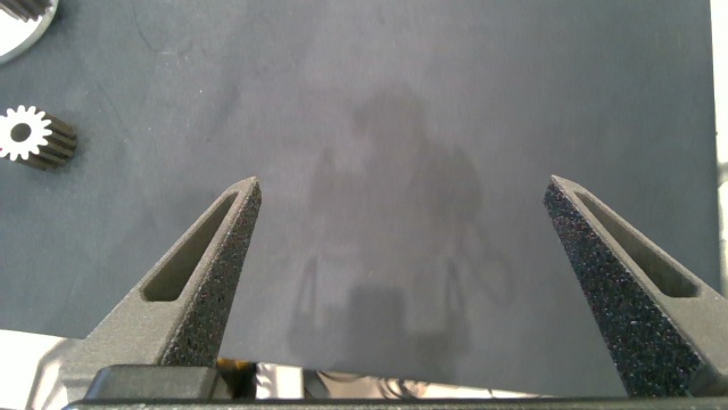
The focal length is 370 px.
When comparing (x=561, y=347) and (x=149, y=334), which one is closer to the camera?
(x=149, y=334)

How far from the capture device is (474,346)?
267 millimetres

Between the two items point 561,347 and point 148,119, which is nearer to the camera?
point 561,347

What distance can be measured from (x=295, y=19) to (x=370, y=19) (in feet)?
0.208

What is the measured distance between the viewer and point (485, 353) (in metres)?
0.266

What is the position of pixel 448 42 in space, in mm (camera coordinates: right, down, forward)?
(67, -137, 311)

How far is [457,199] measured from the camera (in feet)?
0.940

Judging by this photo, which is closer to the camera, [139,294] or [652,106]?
[139,294]

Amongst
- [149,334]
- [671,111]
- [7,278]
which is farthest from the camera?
[671,111]

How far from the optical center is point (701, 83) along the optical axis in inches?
12.20

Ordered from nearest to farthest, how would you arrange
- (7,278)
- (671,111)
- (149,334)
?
(149,334)
(7,278)
(671,111)

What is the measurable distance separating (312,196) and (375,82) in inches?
4.23

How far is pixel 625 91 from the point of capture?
307 mm

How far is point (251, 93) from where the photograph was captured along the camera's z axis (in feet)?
0.976

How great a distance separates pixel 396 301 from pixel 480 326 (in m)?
0.064

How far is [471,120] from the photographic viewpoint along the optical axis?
0.299 meters

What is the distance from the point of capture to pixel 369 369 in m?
0.262

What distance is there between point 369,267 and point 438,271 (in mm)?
52

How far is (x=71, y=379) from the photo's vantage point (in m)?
0.063

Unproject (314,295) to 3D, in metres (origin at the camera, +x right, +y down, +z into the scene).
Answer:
(-0.040, 0.066, 0.271)

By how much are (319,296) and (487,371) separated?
13.3cm

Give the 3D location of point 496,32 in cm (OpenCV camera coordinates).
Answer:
(10.9, -14.8, 31.3)

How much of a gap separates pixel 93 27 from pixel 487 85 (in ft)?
1.084
